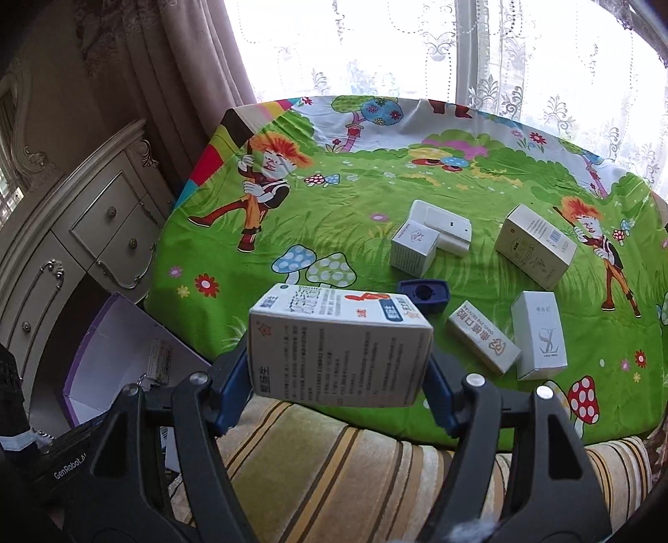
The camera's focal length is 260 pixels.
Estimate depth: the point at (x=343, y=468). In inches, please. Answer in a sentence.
From the viewpoint of this photo, the point at (x=343, y=468) is 5.0 in away.
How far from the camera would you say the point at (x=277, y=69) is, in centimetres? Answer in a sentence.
Looking through the camera, the point at (x=277, y=69) is about 54.8 cm away.
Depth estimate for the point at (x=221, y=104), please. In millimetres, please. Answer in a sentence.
Measured from the camera, the point at (x=221, y=104) is 470 mm away.
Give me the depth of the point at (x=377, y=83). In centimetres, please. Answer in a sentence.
The distance between the lens and the point at (x=377, y=83) is 55.6 cm.
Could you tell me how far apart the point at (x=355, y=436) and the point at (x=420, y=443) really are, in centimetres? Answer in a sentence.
Measured point to point, the point at (x=355, y=436) and the point at (x=420, y=443) are 6.3 cm apart.
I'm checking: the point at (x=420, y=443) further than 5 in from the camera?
Yep.
